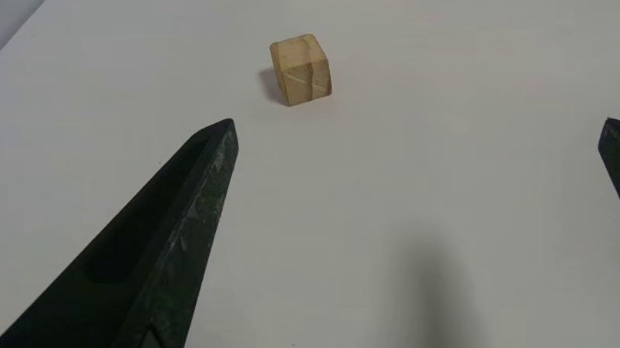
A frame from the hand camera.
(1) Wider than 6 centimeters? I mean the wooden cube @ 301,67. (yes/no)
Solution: no
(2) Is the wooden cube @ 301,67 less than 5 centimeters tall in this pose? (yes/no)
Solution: yes
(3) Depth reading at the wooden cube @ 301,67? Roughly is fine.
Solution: 25 centimeters
